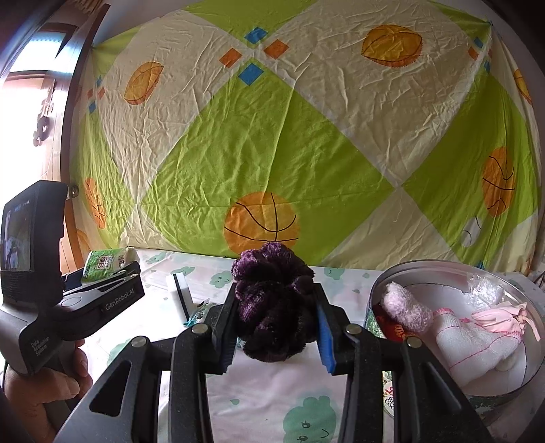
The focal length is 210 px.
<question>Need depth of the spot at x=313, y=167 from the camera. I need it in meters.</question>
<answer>around 0.330 m</answer>
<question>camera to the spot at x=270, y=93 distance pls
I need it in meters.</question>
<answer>around 0.303 m</answer>
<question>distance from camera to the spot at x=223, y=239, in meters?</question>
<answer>around 0.419 m</answer>
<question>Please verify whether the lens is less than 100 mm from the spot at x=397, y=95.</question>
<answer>nope</answer>
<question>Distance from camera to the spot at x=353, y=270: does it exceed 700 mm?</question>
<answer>nope</answer>
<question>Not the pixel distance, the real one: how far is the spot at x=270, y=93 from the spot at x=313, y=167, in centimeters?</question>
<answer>around 15.4 cm</answer>
